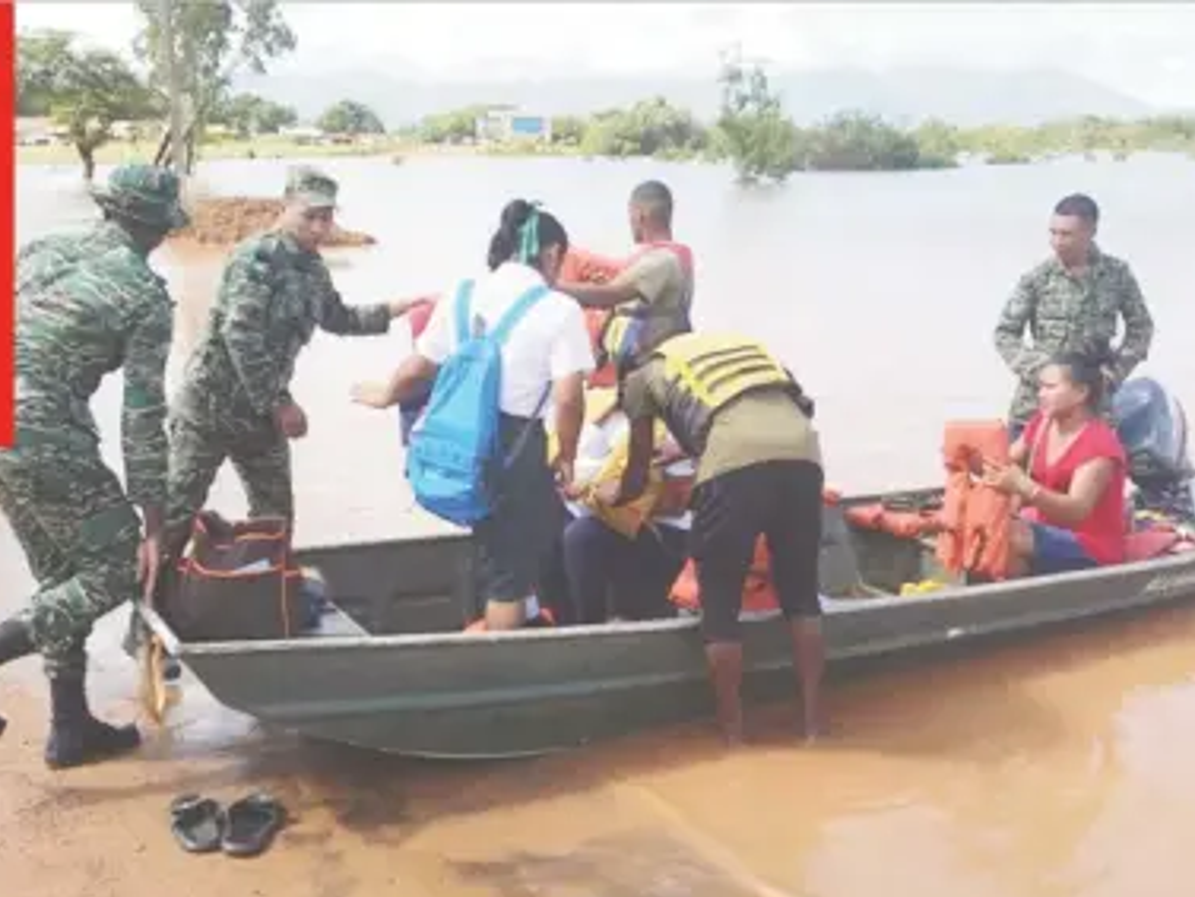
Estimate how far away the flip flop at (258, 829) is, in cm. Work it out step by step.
Edge pixels: (222, 824), (285, 824)
Physical size ≈ 20.1 cm
Apparent size = 285 - 222 = 63 px
Focal length ≈ 1540 px
Distance from the camera = focal length × physical size / apparent size = 1540 × 20.1 / 63 = 491.3 cm
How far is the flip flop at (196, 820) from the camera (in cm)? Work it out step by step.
Edge pixels: (196, 794), (196, 853)
Physical size ≈ 18.7 cm
Apparent size = 853 - 794 = 59 px
Distance from the camera = focal length × physical size / apparent size = 1540 × 18.7 / 59 = 488.1 cm
